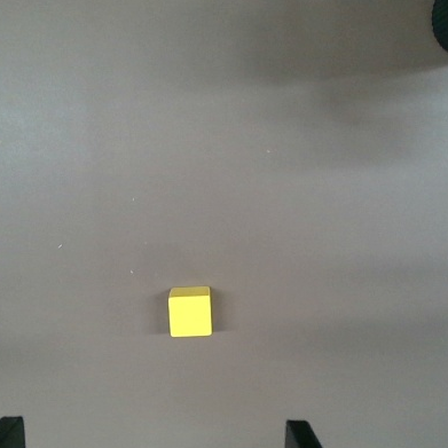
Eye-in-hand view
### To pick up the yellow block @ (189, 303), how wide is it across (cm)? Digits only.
4.9

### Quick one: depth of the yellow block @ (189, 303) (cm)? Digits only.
52.1

